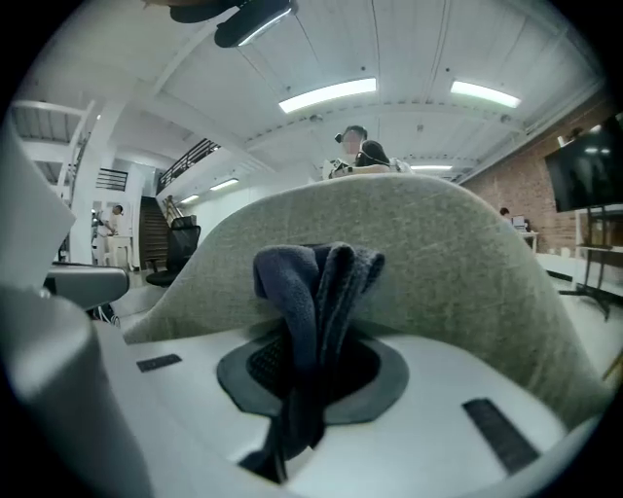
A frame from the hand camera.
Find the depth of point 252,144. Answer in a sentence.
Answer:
It's roughly 2.54 m from the lens.
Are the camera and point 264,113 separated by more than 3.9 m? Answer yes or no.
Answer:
no
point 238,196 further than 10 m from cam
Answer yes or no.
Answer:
no
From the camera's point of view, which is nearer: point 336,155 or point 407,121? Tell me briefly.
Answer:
Point 407,121.
